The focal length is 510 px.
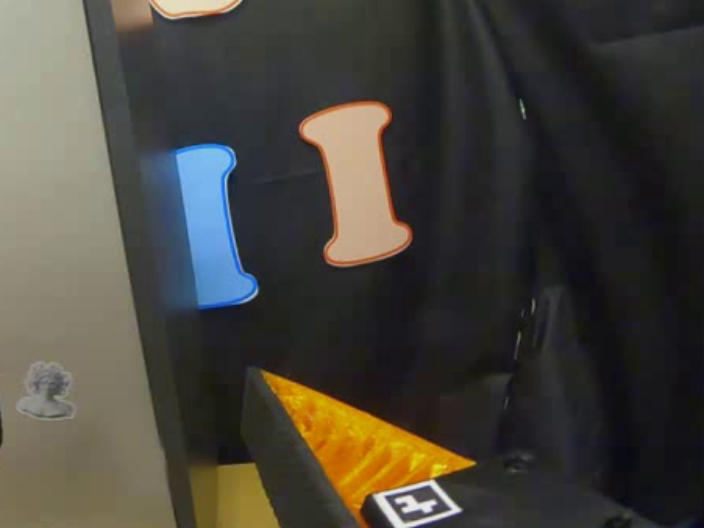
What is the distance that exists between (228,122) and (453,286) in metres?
0.53

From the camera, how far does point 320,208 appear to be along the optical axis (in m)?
0.86

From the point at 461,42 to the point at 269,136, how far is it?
425 mm

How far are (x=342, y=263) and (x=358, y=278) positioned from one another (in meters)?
0.05

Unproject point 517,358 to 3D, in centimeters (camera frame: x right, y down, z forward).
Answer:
(33.8, 21.0, 92.1)

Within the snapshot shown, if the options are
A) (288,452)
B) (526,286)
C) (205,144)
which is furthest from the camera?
(526,286)

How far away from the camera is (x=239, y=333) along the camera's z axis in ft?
2.81

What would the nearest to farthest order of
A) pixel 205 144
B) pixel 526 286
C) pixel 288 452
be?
pixel 288 452
pixel 205 144
pixel 526 286

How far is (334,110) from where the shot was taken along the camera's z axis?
32.60 inches

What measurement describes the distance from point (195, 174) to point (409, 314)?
49.9cm

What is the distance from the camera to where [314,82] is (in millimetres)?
807

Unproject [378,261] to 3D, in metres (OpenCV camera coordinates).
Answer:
(0.049, -0.003, 0.911)

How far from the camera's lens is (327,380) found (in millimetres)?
939

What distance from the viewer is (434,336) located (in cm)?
96.3

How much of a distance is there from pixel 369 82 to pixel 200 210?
0.39 metres

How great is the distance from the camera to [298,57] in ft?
2.59

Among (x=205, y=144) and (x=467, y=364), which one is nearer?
(x=205, y=144)

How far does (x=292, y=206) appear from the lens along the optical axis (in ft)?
2.75

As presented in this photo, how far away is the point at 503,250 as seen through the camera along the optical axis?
897 mm

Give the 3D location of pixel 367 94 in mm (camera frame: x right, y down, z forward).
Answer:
(43, -327, 841)
